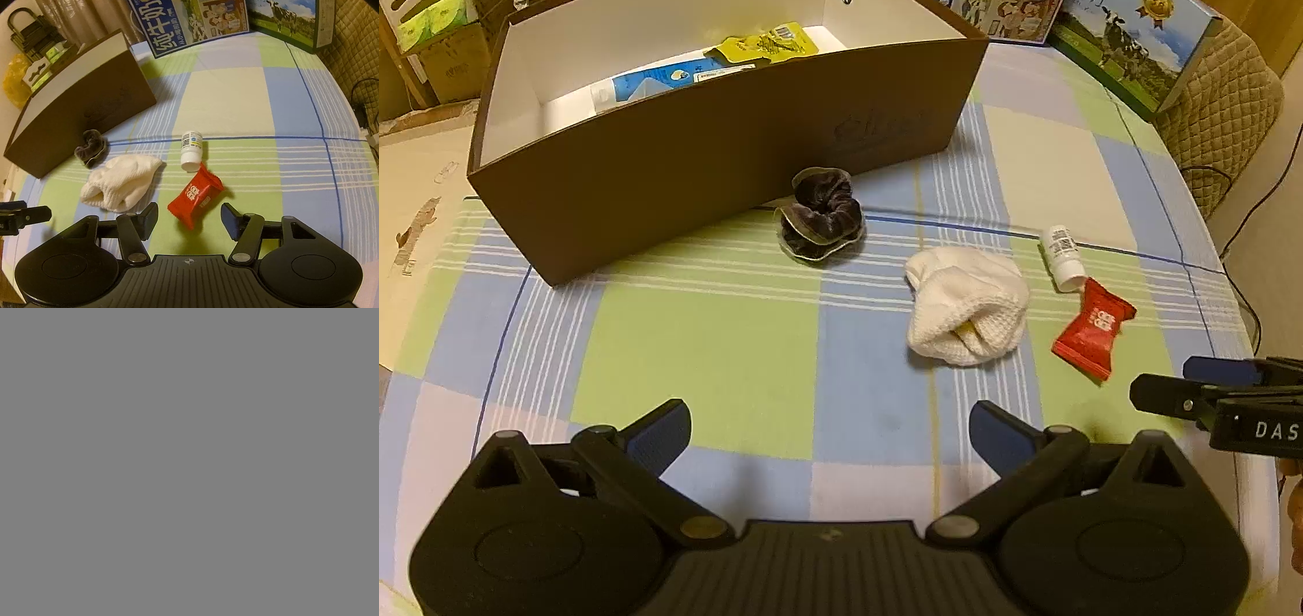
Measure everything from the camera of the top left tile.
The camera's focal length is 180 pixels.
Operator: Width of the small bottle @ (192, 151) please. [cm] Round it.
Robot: 3 centimeters or so.
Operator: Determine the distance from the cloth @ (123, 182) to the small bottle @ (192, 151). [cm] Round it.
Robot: About 9 centimeters.
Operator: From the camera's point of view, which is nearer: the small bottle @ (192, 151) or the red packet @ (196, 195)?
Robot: The red packet, I think.
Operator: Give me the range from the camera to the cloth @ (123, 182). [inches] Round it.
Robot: Approximately 7 inches.
